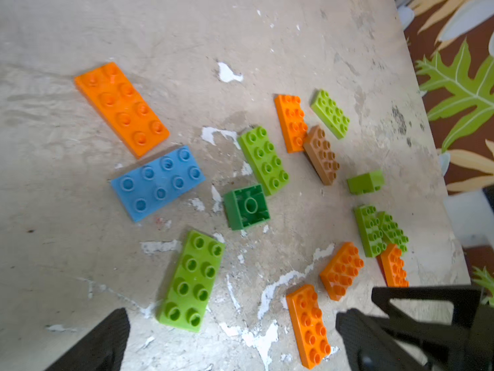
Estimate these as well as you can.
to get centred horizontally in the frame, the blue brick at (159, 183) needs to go right.
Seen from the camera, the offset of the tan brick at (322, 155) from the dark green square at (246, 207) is 3 inches right, 2 inches up and 2 inches forward.
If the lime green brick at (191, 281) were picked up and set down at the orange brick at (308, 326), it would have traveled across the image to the right.
